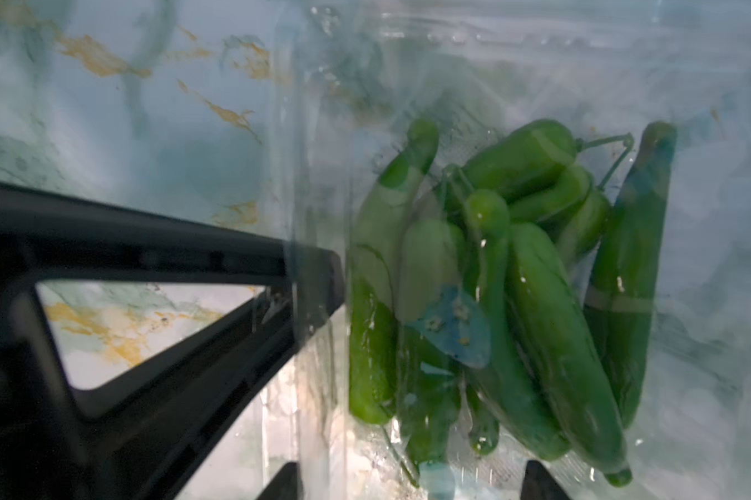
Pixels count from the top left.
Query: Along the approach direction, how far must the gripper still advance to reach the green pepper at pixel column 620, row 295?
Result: 4.0 centimetres in the pointing direction.
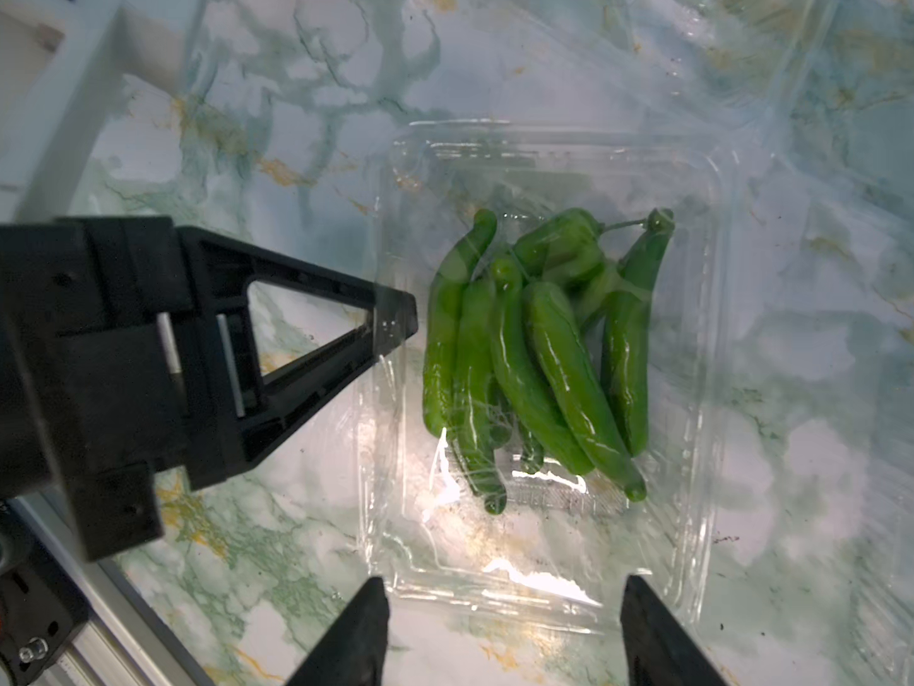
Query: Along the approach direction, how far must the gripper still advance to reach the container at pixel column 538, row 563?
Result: 8.9 centimetres in the pointing direction.
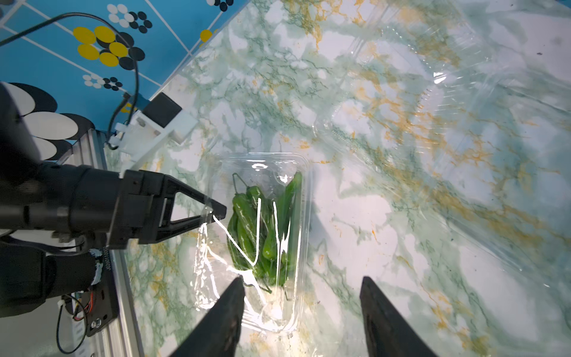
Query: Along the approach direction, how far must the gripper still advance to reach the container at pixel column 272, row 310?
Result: 9.1 centimetres in the pointing direction.
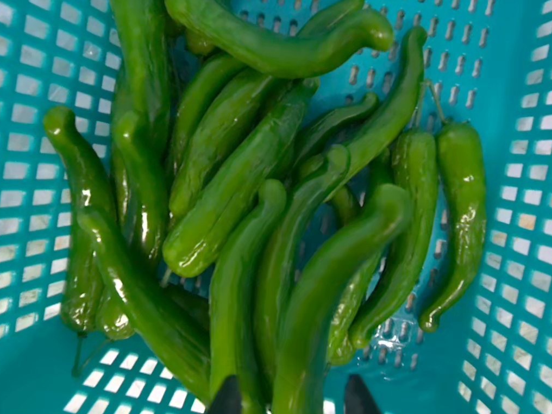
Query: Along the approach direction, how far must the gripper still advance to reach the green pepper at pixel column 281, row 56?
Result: 8.5 centimetres in the pointing direction.
